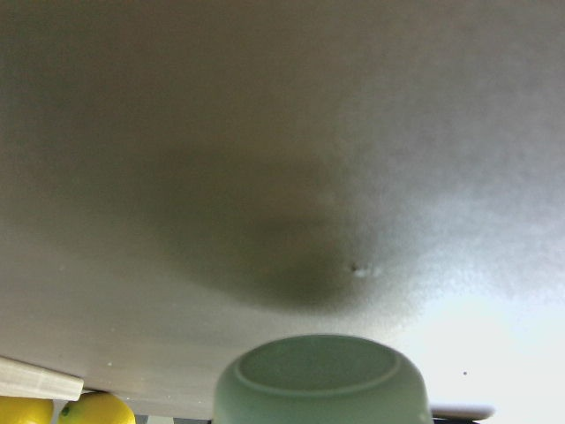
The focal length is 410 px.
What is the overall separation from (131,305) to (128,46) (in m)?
0.109

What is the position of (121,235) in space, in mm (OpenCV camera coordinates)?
(-35, 5, 89)

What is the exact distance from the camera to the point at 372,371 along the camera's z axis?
0.339 ft

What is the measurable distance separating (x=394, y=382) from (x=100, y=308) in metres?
0.101

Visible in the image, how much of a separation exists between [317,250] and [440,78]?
0.163 feet

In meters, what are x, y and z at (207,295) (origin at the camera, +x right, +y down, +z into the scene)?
(-0.023, 0.025, 0.121)

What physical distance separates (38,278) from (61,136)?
0.254 ft

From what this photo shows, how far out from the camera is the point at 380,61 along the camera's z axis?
4.5cm

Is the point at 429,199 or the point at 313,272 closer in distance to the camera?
the point at 429,199

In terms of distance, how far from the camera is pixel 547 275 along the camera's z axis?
91 mm

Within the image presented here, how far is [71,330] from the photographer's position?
0.179 m

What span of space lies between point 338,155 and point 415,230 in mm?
27

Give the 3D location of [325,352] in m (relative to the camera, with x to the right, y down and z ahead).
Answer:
(0.011, 0.038, 0.111)

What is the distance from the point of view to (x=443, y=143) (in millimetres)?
56

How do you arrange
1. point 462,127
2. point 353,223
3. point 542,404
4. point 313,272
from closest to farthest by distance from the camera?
point 462,127 < point 353,223 < point 313,272 < point 542,404

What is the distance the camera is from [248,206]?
0.244 feet

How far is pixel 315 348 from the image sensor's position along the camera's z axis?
113mm

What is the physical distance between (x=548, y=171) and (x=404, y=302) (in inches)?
2.50

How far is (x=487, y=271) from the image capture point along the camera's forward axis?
0.092m

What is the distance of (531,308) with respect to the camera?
0.111 m

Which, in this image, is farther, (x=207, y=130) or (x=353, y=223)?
(x=353, y=223)

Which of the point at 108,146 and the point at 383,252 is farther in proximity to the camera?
the point at 383,252

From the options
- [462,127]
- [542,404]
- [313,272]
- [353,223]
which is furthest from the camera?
[542,404]
